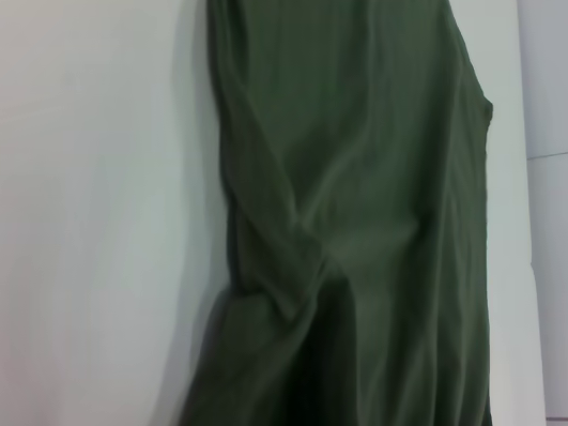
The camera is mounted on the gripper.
- Between the spot at pixel (402,128) and the spot at pixel (489,137), how far is it (inches)? Roughly is fine. Reply in plain English.
- Estimated: 13 inches.
- Between the spot at pixel (126,335) and the spot at pixel (8,334), how far is it (inches)? Roughly is fine. Reply in plain English.
- Estimated: 2 inches.
- Between the spot at pixel (485,13) and the spot at pixel (55,43), how far is it (inches)? Roughly is fine. Reply in plain English.
- Estimated: 29 inches.
- So how far away from us is the spot at pixel (241,225) in this picture (inches)? Roughly is fine. Reply in plain English.
- About 10 inches from the camera.
- Depth-wise, the spot at pixel (485,13) or the spot at pixel (55,43): which comes first? Reply in plain English.
- The spot at pixel (55,43) is closer.
- camera to the spot at pixel (126,335) distance pls
(in inches) Roughly is fine. Reply in plain English.
- Depth: 8 inches.
